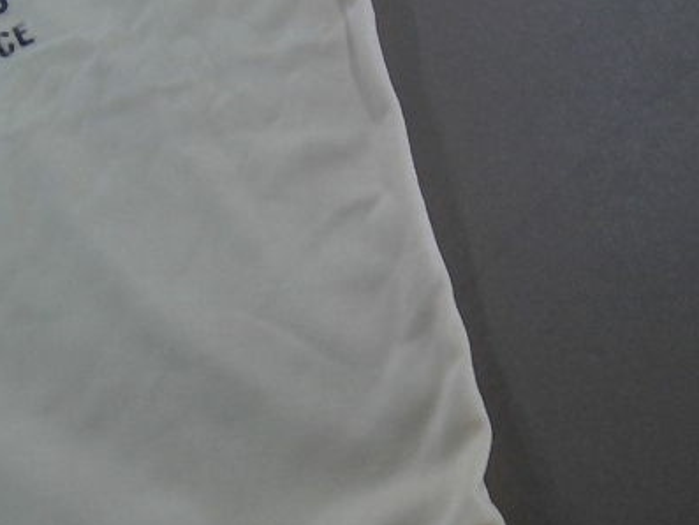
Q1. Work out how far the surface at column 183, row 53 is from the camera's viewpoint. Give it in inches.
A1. 10.2 inches.

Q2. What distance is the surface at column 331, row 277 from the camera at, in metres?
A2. 0.217 metres.

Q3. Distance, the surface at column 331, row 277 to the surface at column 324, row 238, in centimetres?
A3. 1.2 centimetres.

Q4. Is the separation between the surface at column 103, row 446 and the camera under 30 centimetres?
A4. Yes.

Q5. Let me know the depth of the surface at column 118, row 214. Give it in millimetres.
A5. 238 millimetres.

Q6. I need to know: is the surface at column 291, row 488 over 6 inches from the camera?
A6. Yes.

